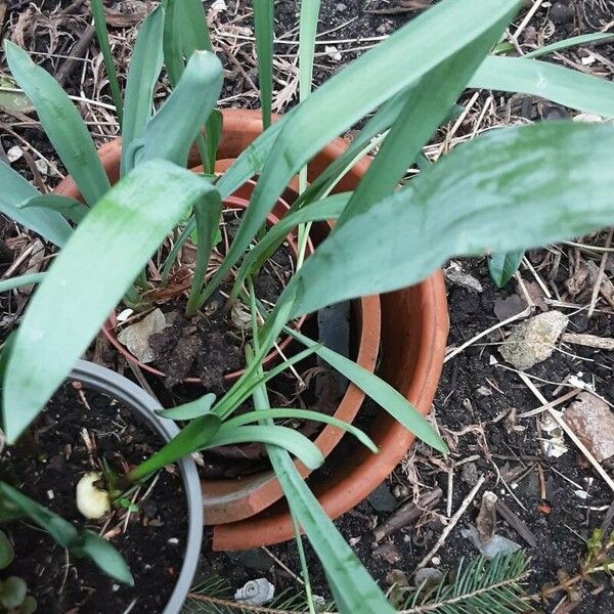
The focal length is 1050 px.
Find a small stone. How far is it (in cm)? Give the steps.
Location: (533, 340)
Opposite edges: (507, 361), (564, 314)
Size in the image = sqrt((564 - 507)^2 + (361 - 314)^2) = 74 px
Real size ≈ 4.9 cm
Distance = focal length * real size / size in the image = 1050 * 4.9 / 74 = 69.5 cm
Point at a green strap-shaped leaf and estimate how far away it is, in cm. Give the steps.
Location: (325, 535)
Opposite edges: (254, 392), (370, 613)
Size in the image = sqrt((370 - 254)^2 + (613 - 392)^2) = 250 px
Real size ≈ 10.8 cm
Distance = focal length * real size / size in the image = 1050 * 10.8 / 250 = 45.4 cm
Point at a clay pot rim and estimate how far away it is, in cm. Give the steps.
Location: (384, 426)
Opposite edges: (292, 536), (368, 162)
Size in the image = sqrt((368 - 292)^2 + (536 - 162)^2) = 382 px
Real size ≈ 21.0 cm
Distance = focal length * real size / size in the image = 1050 * 21.0 / 382 = 57.7 cm
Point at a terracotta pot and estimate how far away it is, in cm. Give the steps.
Location: (399, 368)
Opposite edges: (289, 537), (365, 160)
Size in the image = sqrt((365 - 289)^2 + (537 - 160)^2) = 385 px
Real size ≈ 21.4 cm
Distance = focal length * real size / size in the image = 1050 * 21.4 / 385 = 58.4 cm
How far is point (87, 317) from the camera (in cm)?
35.5
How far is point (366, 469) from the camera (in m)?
0.571
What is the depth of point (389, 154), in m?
0.450
